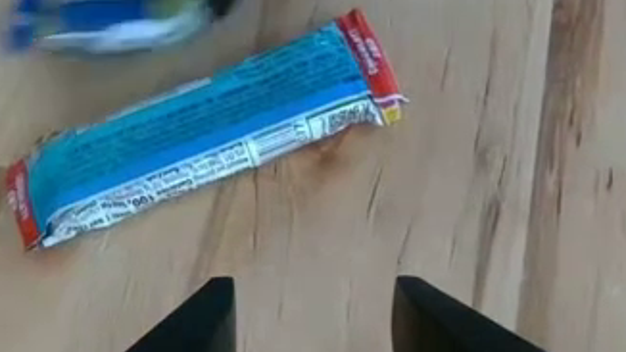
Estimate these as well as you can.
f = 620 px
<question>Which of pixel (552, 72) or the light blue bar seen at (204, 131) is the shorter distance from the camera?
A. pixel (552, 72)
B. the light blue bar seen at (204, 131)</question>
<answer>B</answer>
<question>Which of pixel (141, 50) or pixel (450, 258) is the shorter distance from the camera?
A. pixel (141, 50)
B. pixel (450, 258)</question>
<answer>B</answer>
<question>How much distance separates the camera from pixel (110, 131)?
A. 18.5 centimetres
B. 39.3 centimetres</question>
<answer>A</answer>
